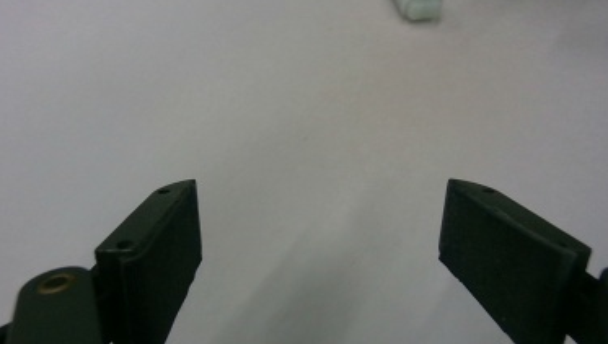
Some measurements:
- real distance the spot at (437, 144) to the spot at (558, 255) (cm): 12.0
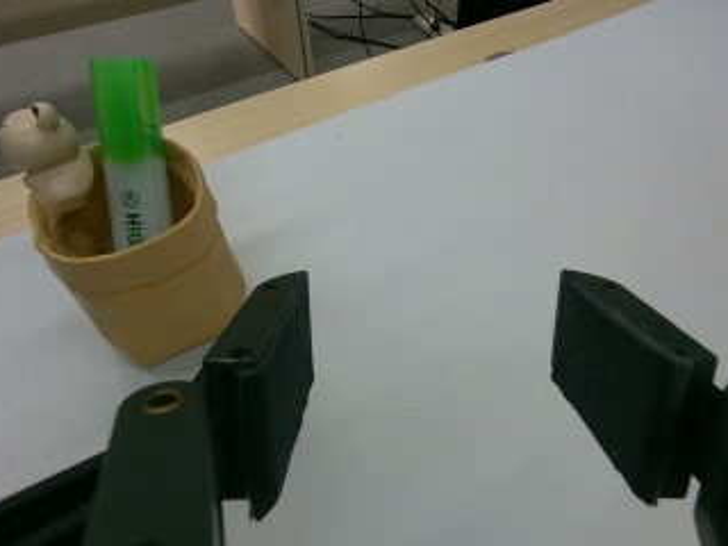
- real distance the green highlighter pen located at (126, 137) to the spot at (317, 294) (cm): 11.1
